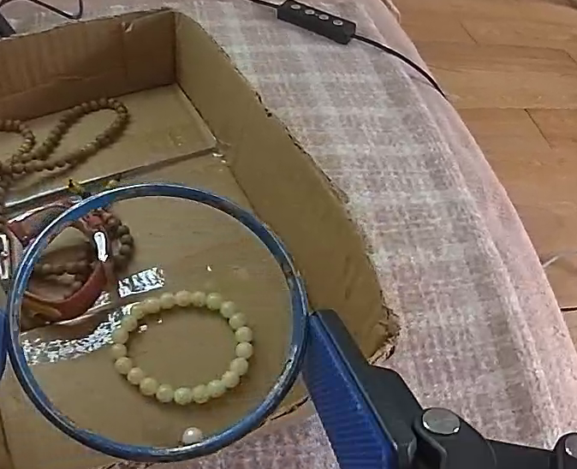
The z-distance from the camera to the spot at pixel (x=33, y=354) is 0.22 m.
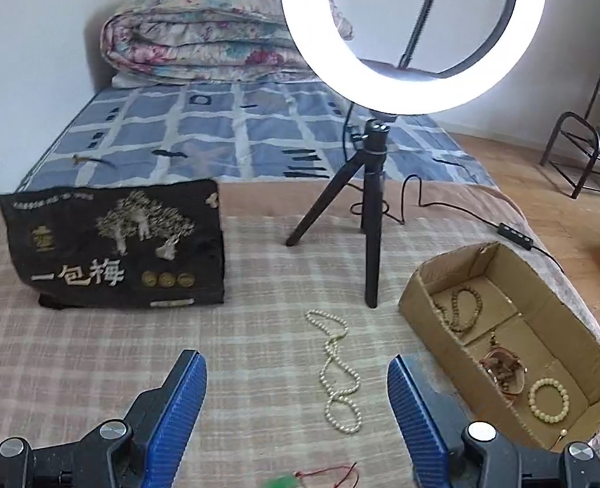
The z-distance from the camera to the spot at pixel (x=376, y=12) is 1.35 m.
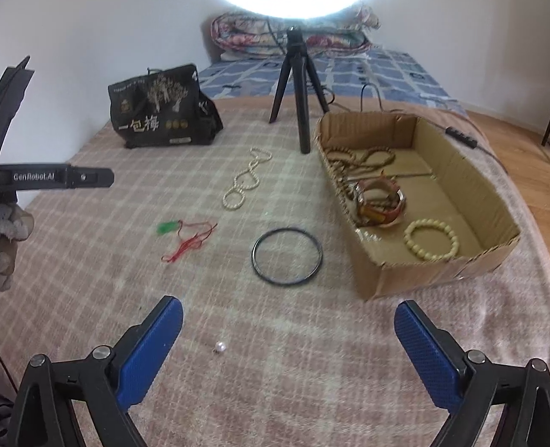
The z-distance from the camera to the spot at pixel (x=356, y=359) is 0.18 m.
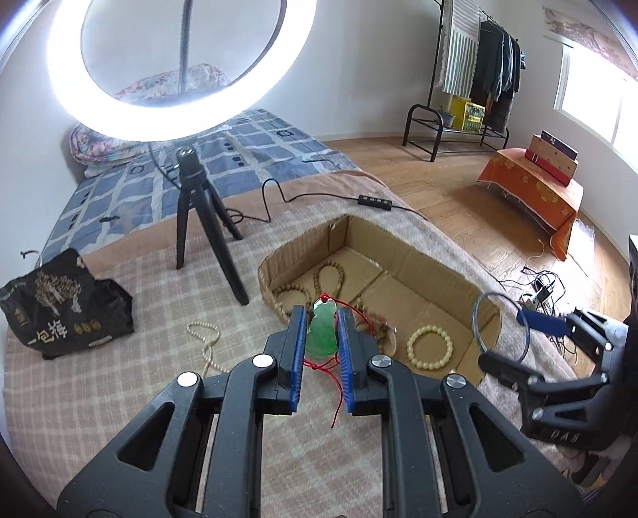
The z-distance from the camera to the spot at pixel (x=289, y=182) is 0.54 m.
